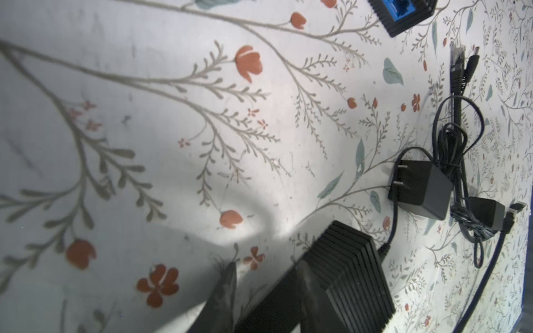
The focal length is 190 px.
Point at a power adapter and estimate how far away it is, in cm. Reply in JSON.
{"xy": [420, 190], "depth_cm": 14.6}
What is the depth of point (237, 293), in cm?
10.1
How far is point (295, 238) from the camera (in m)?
0.12
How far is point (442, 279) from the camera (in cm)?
23.6
